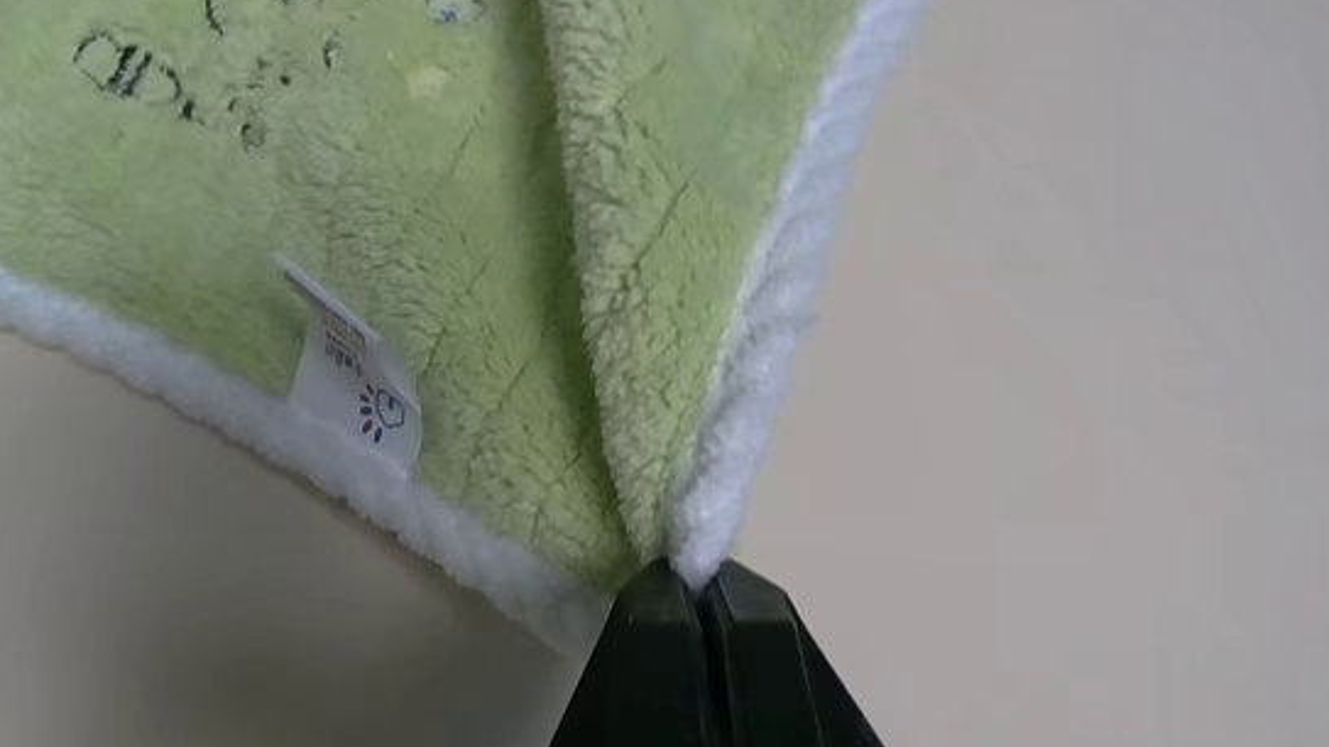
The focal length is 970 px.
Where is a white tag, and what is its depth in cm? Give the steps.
Location: (343, 390)
Edges: (305, 413), (375, 335)
Size in the image = √((375 - 305)² + (413 - 335)²) = 105 px
True size ≈ 1.7 cm
Depth = focal length × true size / size in the image = 970 × 1.7 / 105 = 15.7 cm
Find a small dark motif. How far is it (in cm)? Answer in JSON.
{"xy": [211, 35], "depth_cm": 17.0}
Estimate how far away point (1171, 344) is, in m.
0.201
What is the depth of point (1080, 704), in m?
0.190
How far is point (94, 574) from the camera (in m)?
0.166
